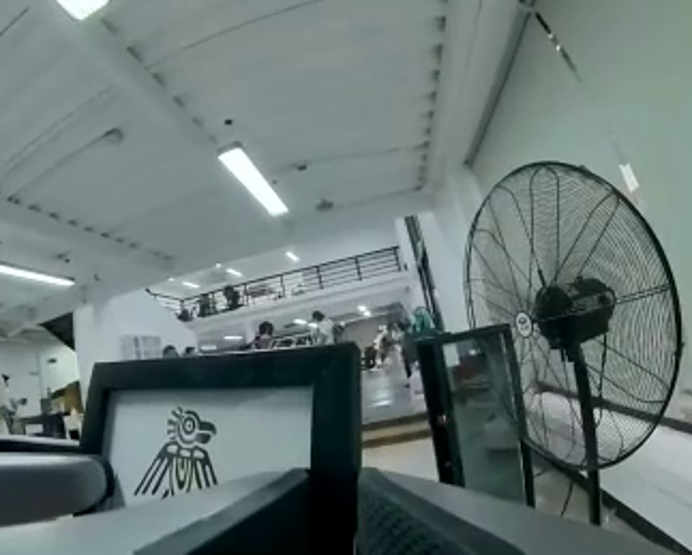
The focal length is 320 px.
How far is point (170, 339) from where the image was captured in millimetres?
4525

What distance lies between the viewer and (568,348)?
2.480 feet

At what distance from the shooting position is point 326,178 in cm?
345.2

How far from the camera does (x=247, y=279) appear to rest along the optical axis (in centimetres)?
486.5

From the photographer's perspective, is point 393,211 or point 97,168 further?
point 393,211

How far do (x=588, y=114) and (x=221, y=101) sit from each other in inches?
85.76

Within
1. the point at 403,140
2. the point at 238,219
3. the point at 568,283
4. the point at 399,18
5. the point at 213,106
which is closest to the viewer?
the point at 568,283

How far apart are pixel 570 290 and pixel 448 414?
97.3 cm

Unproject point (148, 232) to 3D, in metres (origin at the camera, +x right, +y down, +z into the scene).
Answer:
(-2.330, -0.579, 3.524)

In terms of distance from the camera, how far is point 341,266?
5.123m

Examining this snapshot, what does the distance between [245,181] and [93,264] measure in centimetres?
293.4

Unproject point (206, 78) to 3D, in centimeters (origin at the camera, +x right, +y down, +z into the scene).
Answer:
(-87.0, -129.1, 184.7)

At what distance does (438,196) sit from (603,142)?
2.456 meters

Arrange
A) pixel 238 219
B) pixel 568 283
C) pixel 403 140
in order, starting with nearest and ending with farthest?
pixel 568 283, pixel 403 140, pixel 238 219

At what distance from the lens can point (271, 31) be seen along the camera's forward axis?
1648mm

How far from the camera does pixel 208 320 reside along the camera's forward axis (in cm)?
461.4

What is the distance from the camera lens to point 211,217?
360.0 cm

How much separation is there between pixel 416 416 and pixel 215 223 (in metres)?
3.246

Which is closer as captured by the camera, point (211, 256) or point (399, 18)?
point (399, 18)

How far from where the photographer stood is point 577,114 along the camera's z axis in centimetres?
132.4

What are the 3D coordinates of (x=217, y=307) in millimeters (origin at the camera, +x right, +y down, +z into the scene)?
(-1937, 428, 4679)

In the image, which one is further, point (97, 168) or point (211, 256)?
point (211, 256)

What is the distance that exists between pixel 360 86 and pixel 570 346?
224.0cm
